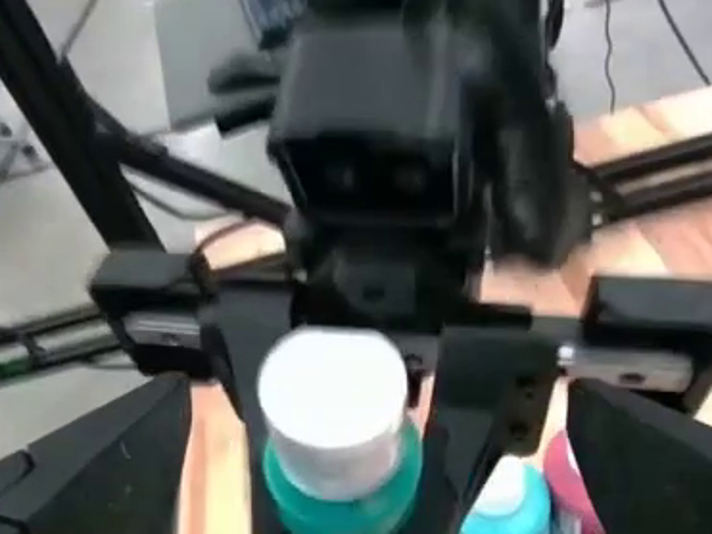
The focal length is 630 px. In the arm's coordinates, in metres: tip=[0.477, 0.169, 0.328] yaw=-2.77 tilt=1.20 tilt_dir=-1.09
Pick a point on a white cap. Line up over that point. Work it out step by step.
White cap: pixel (332, 404)
Where the gripper would land: (383, 403)
Offset right in the picture ≈ -0.009 m
Offset up in the picture ≈ 0.000 m
Picture right, in the arm's axes = (cos(yaw), sin(yaw)) = (cos(-2.77), sin(-2.77)) = (-0.932, -0.363)
Picture up, in the arm's axes = (-sin(yaw), cos(yaw)) = (0.363, -0.932)
Move = offset right × picture right + offset up × picture up = -0.009 × (-0.932, -0.363) + 0.000 × (0.363, -0.932) = (0.008, 0.003) m
Goal = tip + move = (0.477, 0.169) + (0.008, 0.003) = (0.485, 0.172) m
Distance to move = √(0.008² + 0.003²) = 0.009 m
Lined up before the move (within 0.02 m)? 0.009 < 0.02, so yes
